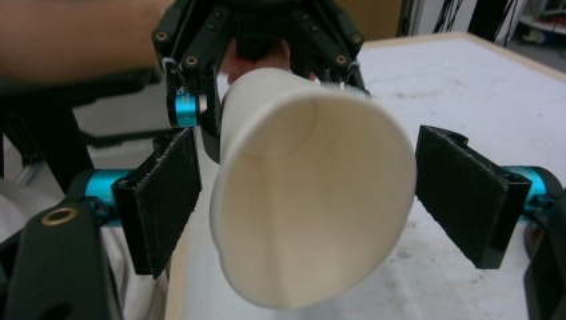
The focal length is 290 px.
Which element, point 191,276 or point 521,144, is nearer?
point 191,276

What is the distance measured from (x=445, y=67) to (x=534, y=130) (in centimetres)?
18.2

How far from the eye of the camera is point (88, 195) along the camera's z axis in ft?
0.24

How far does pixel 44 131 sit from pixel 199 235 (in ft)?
0.98

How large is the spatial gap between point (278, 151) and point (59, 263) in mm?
98

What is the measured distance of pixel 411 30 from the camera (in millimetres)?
1833

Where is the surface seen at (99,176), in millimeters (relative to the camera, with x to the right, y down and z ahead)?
(-50, 5, 79)

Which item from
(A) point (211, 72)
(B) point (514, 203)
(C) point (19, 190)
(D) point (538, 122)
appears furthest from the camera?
(D) point (538, 122)

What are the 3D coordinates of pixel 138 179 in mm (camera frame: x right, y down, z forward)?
(-34, 5, 68)

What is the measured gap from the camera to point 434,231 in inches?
9.03

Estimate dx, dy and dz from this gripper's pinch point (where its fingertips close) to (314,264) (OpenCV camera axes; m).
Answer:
(0.002, 0.029, -0.013)

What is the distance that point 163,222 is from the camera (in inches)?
2.96

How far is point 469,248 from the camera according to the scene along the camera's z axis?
7.6cm

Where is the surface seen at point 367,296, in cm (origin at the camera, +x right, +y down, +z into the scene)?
(5.7, 9.2, 19.4)

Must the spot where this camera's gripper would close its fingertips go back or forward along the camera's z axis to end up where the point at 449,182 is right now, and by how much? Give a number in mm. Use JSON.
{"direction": "back", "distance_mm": 27}

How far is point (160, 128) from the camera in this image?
158.5 cm

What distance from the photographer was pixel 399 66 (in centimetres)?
47.7

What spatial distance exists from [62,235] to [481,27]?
1523mm

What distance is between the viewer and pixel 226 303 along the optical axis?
19.7 centimetres

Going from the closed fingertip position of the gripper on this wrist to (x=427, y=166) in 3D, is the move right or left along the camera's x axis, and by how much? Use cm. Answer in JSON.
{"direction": "right", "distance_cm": 4.0}

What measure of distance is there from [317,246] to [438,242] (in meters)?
0.17

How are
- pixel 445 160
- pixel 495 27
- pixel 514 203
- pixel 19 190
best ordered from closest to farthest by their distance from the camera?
pixel 514 203 < pixel 445 160 < pixel 19 190 < pixel 495 27

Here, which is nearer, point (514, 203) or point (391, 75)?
point (514, 203)

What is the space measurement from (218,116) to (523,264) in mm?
232

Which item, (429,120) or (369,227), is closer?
(369,227)

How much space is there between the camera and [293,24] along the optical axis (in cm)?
16.7

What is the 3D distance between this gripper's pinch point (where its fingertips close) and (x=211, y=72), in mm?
70
